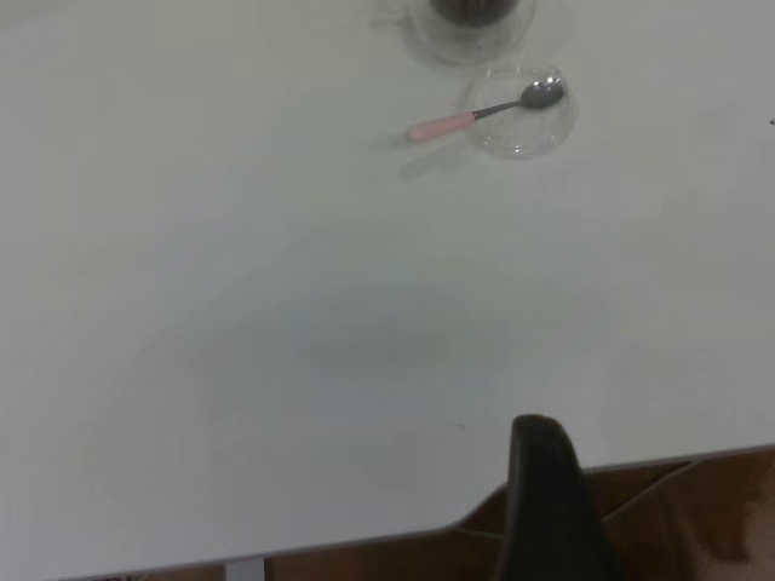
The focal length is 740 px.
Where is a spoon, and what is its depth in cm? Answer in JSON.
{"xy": [545, 93], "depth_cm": 58.6}
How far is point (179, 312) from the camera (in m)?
0.516
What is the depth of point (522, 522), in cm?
9.1
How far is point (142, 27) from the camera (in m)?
0.631
